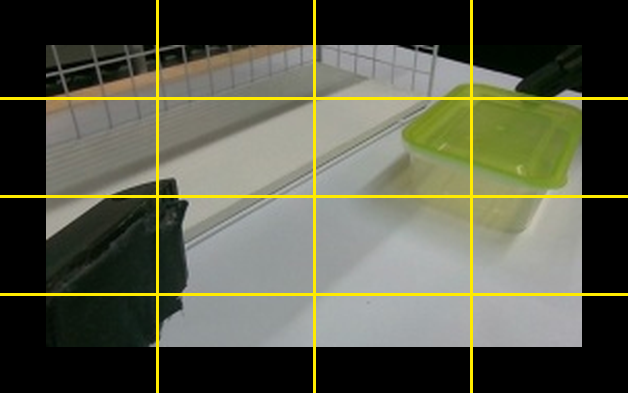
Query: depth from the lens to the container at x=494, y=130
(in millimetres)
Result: ~358 mm.
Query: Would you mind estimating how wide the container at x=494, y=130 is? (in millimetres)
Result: ~115 mm.
